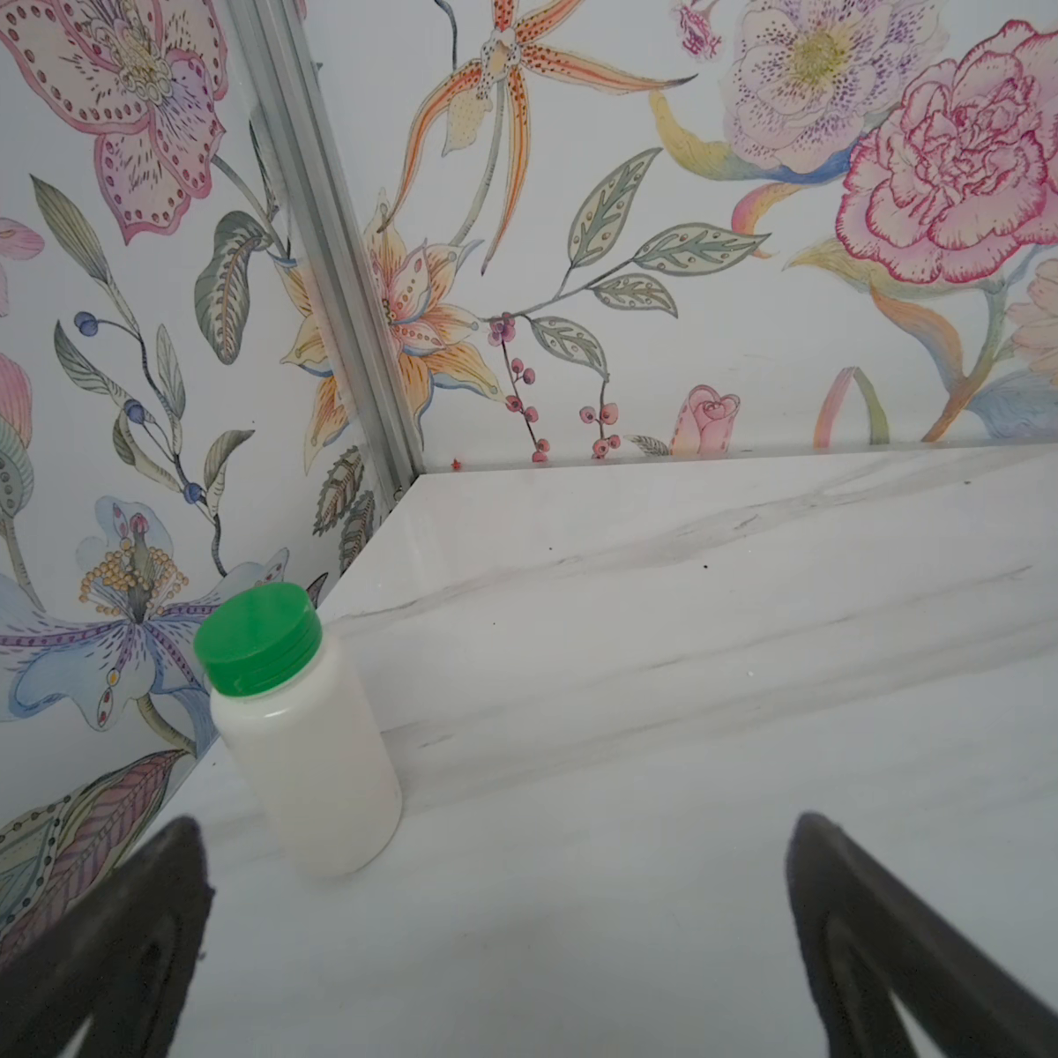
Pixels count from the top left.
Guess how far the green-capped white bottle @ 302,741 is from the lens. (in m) 0.203 metres
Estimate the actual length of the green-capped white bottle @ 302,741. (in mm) 111 millimetres
